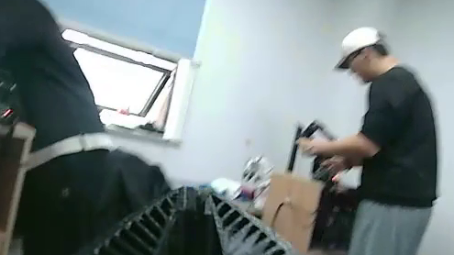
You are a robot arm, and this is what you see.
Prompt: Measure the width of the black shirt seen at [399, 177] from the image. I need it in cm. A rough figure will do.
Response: 31 cm.

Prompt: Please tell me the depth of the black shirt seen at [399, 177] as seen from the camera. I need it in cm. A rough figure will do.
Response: 188 cm.

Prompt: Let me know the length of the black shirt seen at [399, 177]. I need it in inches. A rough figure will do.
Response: 25 in.

